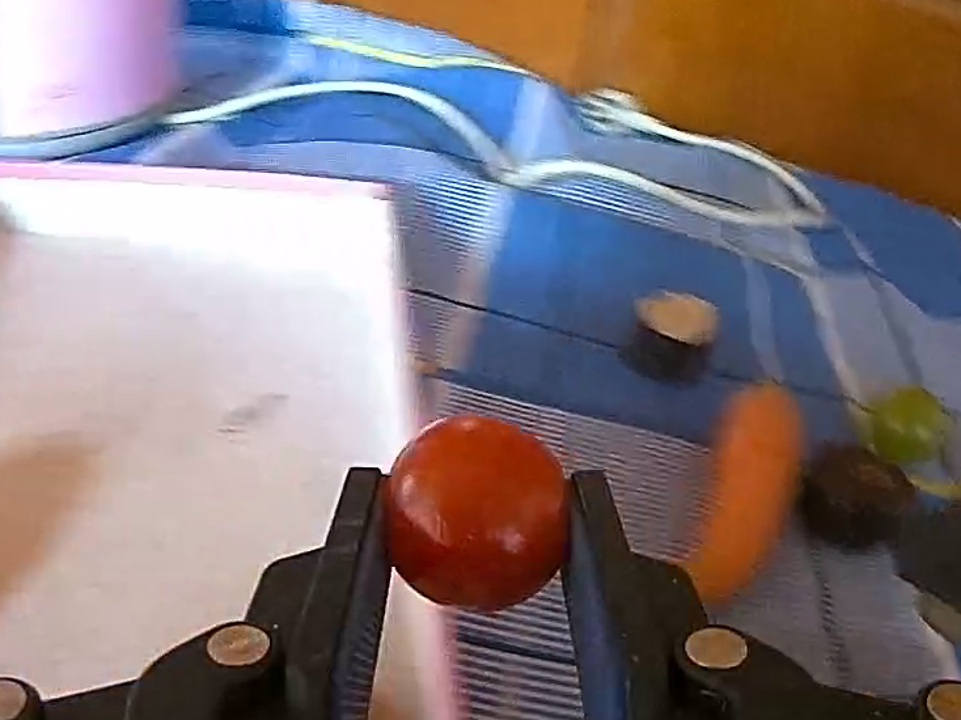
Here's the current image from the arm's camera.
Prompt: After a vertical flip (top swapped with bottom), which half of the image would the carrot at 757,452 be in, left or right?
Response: Right

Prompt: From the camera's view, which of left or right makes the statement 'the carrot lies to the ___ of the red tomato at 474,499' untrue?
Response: Left

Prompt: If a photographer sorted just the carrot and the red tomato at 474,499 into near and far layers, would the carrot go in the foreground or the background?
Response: The background

